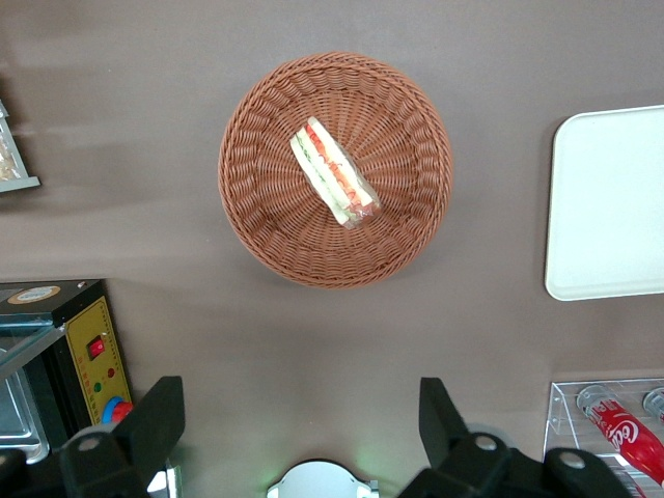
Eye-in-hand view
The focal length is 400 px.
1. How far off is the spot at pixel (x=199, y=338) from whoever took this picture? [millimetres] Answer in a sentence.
From the lens, the spot at pixel (x=199, y=338) is about 643 millimetres away.
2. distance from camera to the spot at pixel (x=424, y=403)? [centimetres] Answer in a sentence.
The z-distance from the camera to the spot at pixel (x=424, y=403) is 13.6 centimetres.
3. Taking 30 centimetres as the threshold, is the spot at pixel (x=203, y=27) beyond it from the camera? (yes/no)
Yes.
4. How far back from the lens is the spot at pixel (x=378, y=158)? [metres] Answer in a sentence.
Seen from the camera, the spot at pixel (x=378, y=158) lies at a depth of 0.525 metres.
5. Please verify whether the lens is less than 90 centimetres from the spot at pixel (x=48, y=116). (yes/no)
Yes.
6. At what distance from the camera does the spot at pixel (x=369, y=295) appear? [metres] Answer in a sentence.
The spot at pixel (x=369, y=295) appears at a camera distance of 0.610 metres.
